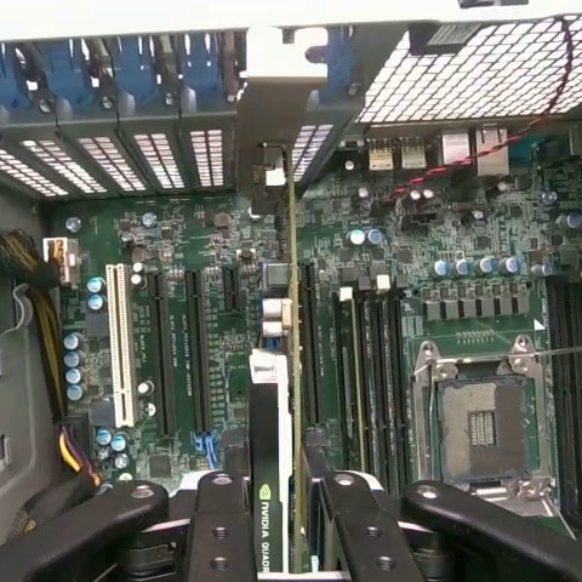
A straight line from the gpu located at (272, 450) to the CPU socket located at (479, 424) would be 187 mm long.
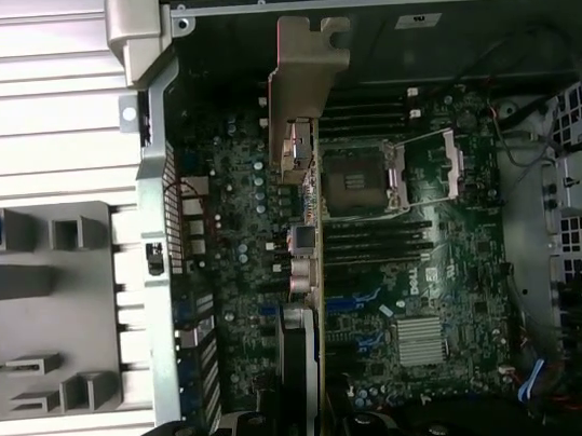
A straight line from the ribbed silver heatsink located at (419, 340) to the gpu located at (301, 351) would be 293 mm long.
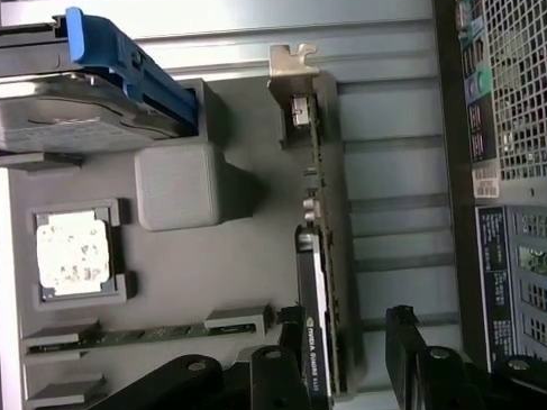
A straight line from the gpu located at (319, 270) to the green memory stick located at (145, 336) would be 133 mm long.
